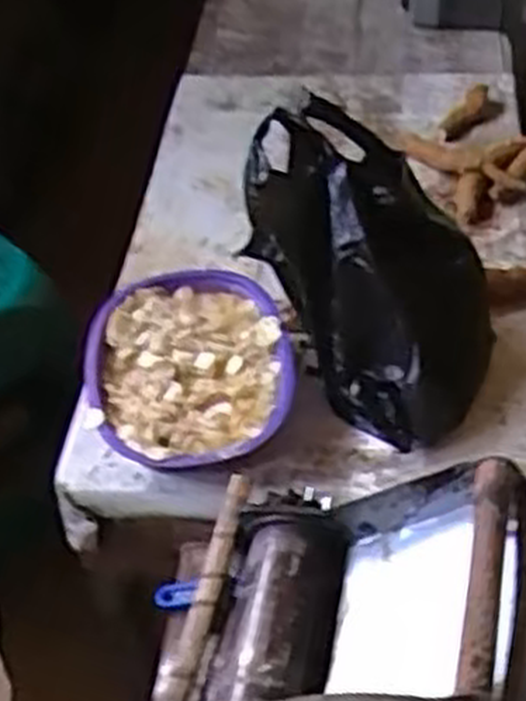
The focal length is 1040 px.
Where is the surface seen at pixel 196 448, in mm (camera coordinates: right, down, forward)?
(-67, 99, 1064)

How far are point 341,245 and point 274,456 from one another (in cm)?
24.4

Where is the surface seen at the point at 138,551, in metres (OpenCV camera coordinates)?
(-0.137, 0.223, 1.167)

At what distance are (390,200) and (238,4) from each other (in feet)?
3.37

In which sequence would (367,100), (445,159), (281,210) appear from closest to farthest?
(281,210) → (445,159) → (367,100)

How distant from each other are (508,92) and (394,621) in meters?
1.19

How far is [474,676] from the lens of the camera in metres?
0.55

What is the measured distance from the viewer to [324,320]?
3.574 feet

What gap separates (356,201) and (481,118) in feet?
1.94

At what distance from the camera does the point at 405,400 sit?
1.09m

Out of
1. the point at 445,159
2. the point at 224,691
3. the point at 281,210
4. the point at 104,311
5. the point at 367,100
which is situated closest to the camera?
the point at 224,691

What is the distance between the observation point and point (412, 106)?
159.8 cm

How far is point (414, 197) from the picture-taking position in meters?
1.06

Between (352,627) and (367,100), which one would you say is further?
(367,100)

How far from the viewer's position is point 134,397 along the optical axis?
1.12 m

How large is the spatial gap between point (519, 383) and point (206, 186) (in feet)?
1.84

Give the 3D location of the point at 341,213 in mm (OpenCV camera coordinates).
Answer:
(78, -136, 1043)

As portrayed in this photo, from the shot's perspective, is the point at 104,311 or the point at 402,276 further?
the point at 104,311

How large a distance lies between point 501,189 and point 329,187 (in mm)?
458

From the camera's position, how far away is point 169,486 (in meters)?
1.10

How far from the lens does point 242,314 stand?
120.1 cm

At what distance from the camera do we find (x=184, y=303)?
122.3 centimetres

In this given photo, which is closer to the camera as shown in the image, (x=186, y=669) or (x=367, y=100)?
(x=186, y=669)
